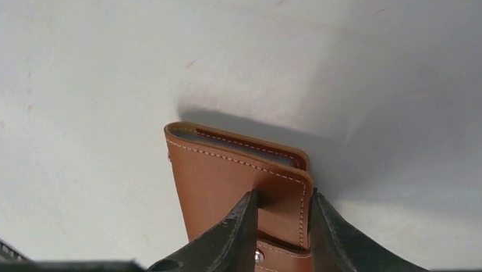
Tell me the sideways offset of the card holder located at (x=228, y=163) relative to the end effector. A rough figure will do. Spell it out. one inch left
